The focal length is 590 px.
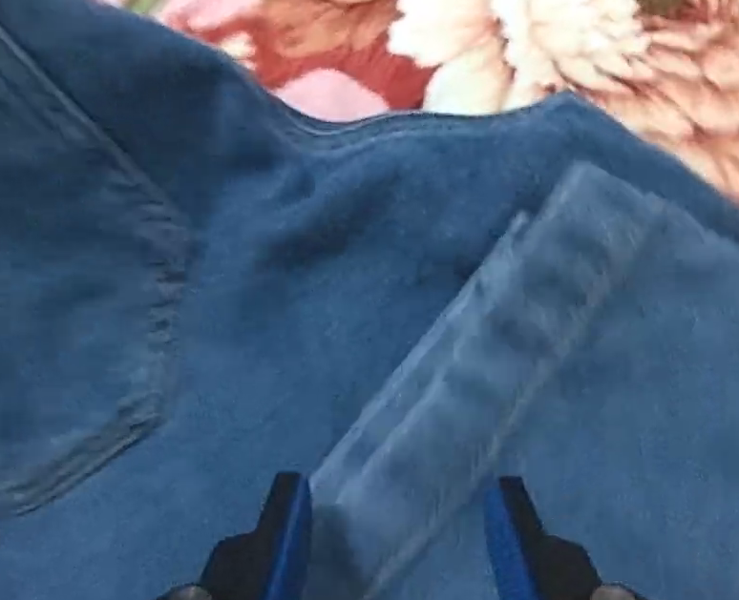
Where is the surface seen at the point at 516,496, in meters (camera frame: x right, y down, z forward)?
(0.028, 0.037, 0.104)

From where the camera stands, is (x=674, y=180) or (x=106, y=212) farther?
(x=106, y=212)

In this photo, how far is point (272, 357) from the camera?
15.5 cm

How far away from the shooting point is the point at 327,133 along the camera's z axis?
17.6 centimetres

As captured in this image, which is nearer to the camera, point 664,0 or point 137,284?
point 137,284

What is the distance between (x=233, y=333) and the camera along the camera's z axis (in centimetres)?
16.1

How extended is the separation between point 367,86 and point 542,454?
158 mm

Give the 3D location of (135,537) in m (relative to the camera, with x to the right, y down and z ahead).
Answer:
(-0.065, 0.063, 0.141)

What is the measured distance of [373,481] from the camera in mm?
126

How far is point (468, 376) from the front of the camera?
0.417ft

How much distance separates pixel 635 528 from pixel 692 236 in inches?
2.61

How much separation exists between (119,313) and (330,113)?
108 millimetres

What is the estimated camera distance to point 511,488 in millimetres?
108

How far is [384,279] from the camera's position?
15.4 centimetres

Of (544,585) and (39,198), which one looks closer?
(544,585)

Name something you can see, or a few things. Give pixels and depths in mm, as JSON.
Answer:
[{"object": "blue jeans", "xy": [298, 287], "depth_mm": 160}, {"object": "red floral blanket", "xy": [728, 77], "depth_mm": 172}]

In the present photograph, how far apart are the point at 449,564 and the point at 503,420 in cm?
3.4

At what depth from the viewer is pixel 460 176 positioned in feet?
0.498
